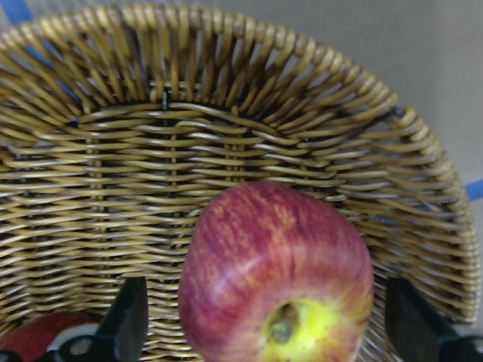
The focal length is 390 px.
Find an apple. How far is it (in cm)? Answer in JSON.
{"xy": [276, 284], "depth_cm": 11.3}
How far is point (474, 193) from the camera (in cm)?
18.4
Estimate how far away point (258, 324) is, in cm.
11.6
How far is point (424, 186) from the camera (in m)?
0.14
